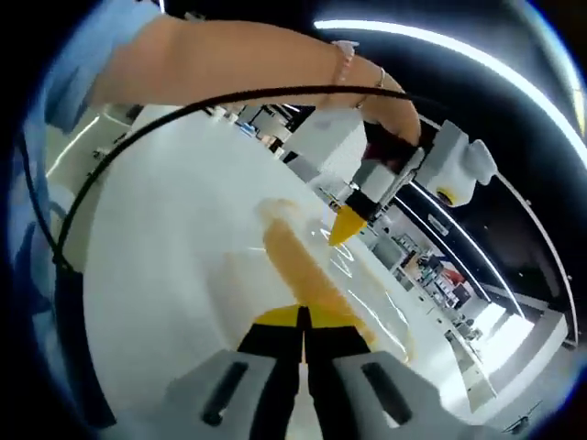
distance from camera to pixel (160, 129)? Report lengths in cm. Tell me briefly.
Looks like 30.4 cm.
What's the range from the camera to pixel (160, 113)? Report lengths in cm. Tell me briefly.
The camera is 36.3 cm from pixel (160, 113).
which is nearer, pixel (249, 254) or pixel (149, 294)
Tell me briefly.
Pixel (149, 294) is closer.
Pixel (234, 136) nearer to the lens than pixel (364, 178)? (Y/N)
N
How far is pixel (249, 254) to pixel (253, 111)? Report lengths in cm. Tell me briefly.
Estimated: 636.6 cm.
